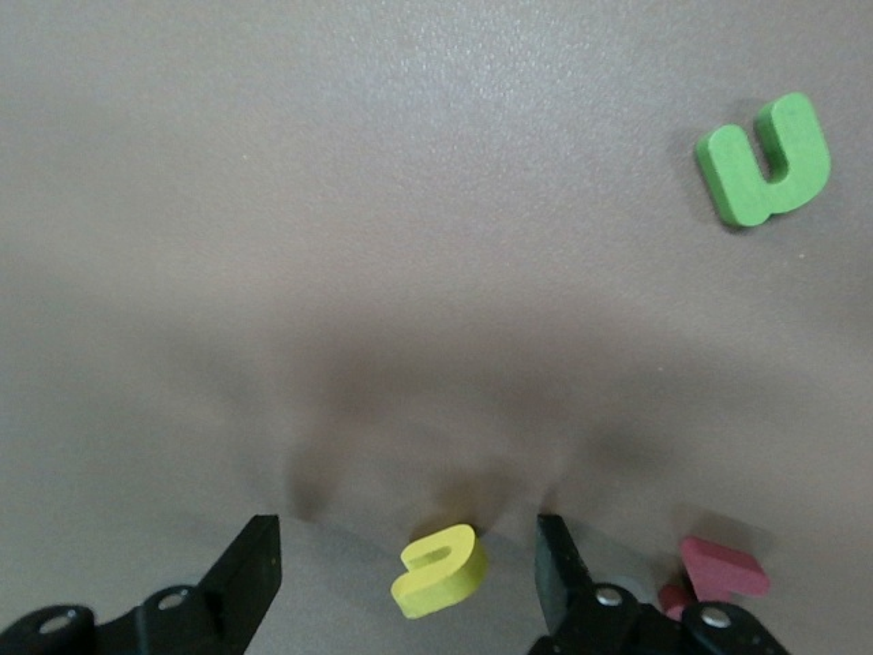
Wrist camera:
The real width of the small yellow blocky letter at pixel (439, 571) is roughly 27 mm.
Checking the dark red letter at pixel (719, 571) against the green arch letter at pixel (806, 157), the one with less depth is the green arch letter.
